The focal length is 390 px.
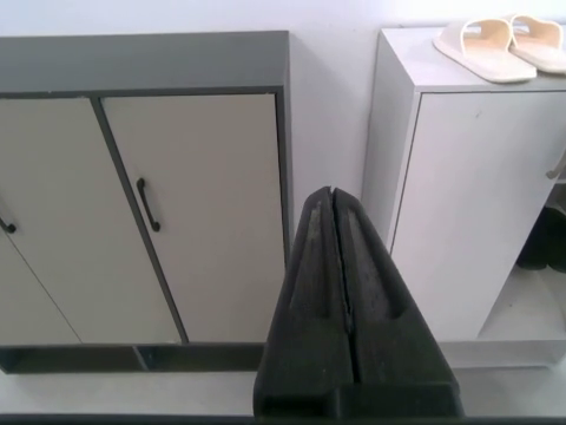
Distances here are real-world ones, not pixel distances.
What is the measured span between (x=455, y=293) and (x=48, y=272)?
36.32 inches

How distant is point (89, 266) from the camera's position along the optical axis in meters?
0.829

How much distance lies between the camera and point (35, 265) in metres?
0.834

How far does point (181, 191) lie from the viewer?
0.697 m

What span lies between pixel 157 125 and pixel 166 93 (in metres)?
0.059

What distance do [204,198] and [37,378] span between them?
34.83 inches

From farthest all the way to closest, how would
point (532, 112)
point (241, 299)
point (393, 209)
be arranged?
point (241, 299)
point (393, 209)
point (532, 112)

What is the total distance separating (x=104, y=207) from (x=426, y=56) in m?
0.646

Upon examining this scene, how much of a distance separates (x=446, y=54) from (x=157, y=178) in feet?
1.828

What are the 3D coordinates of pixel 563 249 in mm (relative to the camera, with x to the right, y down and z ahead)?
(680, 90, 894)

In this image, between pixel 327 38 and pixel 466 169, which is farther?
pixel 327 38

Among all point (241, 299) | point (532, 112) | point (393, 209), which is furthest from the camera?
point (241, 299)

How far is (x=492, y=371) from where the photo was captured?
111.6cm

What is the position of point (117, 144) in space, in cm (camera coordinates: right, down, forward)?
(-27.0, -11.0, 63.9)

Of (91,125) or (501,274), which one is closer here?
(91,125)

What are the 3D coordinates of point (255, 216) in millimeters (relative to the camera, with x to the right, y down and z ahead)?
(-52, 8, 731)

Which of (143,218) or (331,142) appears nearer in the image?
(143,218)

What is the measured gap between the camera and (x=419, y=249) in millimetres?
801

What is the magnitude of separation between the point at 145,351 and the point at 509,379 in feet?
3.492

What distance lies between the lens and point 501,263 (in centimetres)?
82.8

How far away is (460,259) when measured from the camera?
819 millimetres

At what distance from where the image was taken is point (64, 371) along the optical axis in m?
1.148

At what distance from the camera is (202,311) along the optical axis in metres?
0.932
